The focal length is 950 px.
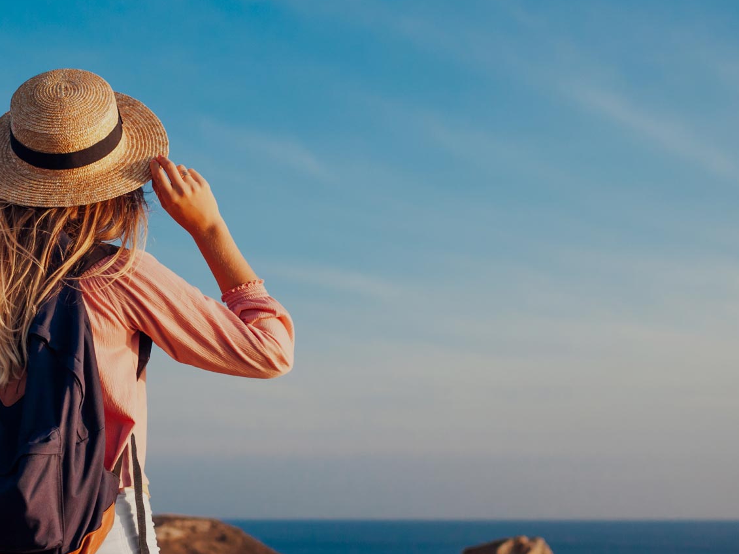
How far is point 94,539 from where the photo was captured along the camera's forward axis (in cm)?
207

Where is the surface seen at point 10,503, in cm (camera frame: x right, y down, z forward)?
(-74, 47, 191)

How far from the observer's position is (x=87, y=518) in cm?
200

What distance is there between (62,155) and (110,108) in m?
0.18

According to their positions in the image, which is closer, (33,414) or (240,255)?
(33,414)

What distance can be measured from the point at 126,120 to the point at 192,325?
25.3 inches

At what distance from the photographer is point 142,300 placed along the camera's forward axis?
2.19 meters

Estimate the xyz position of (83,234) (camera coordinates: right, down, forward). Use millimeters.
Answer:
(-693, -104, 2281)

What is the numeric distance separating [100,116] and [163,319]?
56 centimetres

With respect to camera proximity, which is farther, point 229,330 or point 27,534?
point 229,330

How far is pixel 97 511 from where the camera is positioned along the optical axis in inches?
80.0

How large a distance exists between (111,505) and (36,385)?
337 mm

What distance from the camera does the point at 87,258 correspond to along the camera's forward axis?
7.34 ft

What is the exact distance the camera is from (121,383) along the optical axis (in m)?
2.20

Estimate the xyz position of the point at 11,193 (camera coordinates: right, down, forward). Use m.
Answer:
(-0.88, -0.21, 2.32)

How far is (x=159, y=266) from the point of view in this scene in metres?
2.25

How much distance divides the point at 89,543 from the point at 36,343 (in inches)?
18.2

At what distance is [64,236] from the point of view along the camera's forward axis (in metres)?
2.26

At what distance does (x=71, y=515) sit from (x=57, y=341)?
0.38m

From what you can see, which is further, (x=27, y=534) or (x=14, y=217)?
(x=14, y=217)

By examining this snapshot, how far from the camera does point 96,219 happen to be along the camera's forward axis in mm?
2336
